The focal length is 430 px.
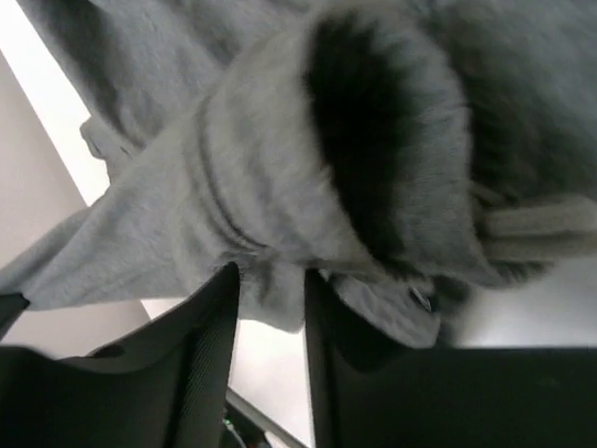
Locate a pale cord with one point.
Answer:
(552, 226)

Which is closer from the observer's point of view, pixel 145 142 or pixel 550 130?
pixel 550 130

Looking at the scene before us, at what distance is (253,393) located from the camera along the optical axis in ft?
1.675

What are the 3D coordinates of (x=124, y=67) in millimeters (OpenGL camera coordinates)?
(-109, 98, -266)

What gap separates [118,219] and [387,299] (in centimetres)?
19.6

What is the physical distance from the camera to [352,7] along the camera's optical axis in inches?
3.60

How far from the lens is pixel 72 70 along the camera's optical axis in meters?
0.267

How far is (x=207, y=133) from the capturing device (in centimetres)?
12.4

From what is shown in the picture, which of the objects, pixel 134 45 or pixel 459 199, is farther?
pixel 134 45

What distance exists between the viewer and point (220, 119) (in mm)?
118

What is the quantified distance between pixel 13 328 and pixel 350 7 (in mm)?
835

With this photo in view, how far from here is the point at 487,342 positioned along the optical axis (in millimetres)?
183

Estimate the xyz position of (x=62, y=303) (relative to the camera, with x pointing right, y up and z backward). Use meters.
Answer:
(-0.208, -0.070, -0.373)

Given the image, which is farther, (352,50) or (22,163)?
(22,163)

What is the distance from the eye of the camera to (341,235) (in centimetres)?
10.8

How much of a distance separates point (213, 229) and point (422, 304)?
3.43 inches

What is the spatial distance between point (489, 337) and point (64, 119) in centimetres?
55.7

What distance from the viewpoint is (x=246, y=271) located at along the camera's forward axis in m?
0.176
